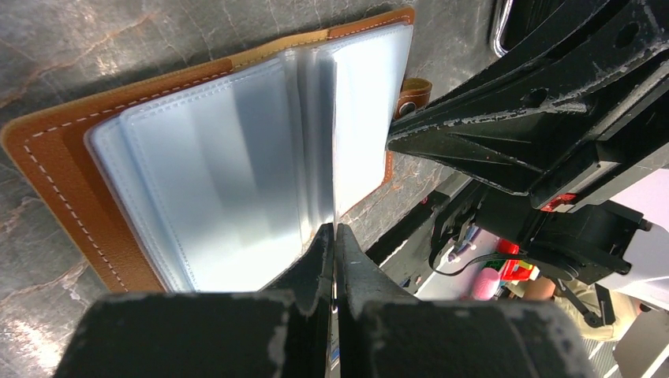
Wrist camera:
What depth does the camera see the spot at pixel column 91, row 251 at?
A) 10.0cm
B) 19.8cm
A
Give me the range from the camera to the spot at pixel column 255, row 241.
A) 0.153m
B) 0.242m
A
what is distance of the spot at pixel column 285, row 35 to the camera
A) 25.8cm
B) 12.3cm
B
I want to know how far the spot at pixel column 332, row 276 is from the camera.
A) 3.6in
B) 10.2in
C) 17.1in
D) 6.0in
A
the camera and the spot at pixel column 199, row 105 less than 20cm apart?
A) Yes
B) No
A
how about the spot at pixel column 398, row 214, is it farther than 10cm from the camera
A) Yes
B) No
A
